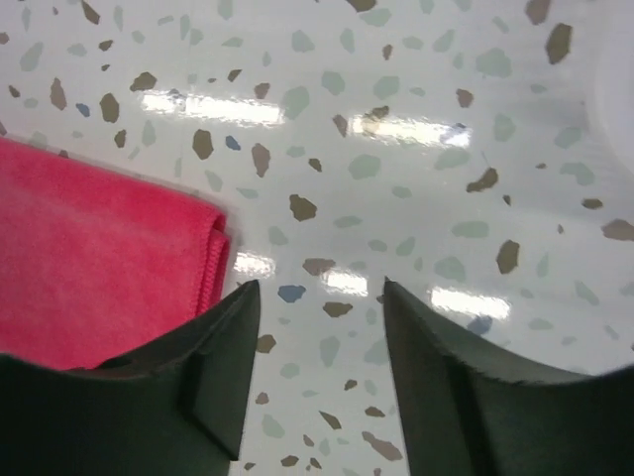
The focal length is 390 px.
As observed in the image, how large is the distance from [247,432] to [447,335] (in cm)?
24.1

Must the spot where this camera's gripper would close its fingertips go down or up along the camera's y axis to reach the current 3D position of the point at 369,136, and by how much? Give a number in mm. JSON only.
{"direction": "up", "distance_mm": 82}

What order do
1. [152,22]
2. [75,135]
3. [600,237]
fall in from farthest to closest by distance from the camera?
[75,135], [152,22], [600,237]

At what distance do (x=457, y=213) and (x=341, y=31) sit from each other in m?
0.13

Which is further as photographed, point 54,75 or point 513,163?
point 54,75

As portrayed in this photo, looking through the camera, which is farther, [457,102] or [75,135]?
[75,135]

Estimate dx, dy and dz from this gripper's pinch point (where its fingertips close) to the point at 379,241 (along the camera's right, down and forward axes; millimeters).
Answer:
(36, -20, 94)

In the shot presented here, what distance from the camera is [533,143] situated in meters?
0.22

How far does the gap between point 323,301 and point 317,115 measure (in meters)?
0.12

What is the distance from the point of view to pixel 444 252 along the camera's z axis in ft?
0.78

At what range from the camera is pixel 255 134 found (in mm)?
246

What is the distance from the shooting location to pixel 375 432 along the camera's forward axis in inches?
10.45

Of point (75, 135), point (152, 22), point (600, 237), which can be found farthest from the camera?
point (75, 135)

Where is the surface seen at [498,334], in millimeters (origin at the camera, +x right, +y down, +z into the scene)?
(108, 56, 240)

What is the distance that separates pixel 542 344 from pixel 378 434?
0.400 feet

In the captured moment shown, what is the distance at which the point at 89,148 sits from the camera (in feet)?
0.88

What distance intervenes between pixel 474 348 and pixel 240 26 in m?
0.23

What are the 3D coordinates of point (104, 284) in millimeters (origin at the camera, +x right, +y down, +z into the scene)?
(-156, 28, 273)

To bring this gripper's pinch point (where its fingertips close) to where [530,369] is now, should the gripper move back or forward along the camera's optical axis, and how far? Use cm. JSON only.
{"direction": "back", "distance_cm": 8.1}

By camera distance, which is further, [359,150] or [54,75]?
[54,75]

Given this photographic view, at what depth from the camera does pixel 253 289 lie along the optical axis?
13.4 cm

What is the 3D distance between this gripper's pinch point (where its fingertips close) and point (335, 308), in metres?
0.11

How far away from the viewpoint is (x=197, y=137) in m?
0.25

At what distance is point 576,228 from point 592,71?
0.09m

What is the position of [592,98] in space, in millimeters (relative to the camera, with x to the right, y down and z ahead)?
(146, -79, 209)

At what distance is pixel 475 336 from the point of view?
9.2 cm

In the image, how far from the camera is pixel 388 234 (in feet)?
0.79
